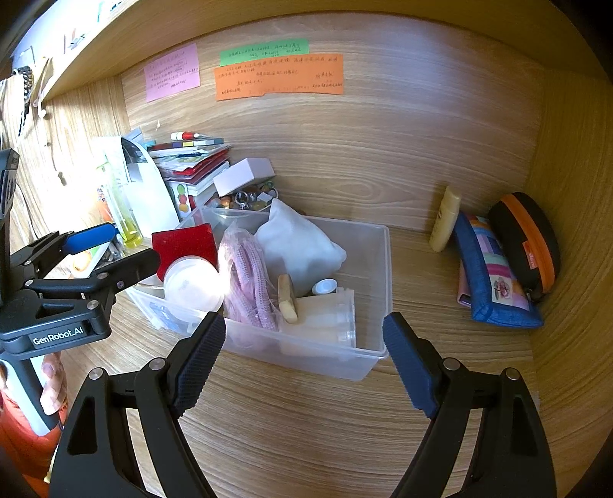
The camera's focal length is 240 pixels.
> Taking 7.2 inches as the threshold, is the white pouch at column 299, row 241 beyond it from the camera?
yes
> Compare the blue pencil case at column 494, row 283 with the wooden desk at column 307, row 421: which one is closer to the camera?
the wooden desk
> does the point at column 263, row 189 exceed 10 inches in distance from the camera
yes
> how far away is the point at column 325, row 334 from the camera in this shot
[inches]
7.0 inches
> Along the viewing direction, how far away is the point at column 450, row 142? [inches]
10.4 inches
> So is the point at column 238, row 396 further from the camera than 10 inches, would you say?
no
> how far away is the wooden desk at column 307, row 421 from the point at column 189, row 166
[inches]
13.2 inches
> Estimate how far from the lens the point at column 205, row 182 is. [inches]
13.1 inches
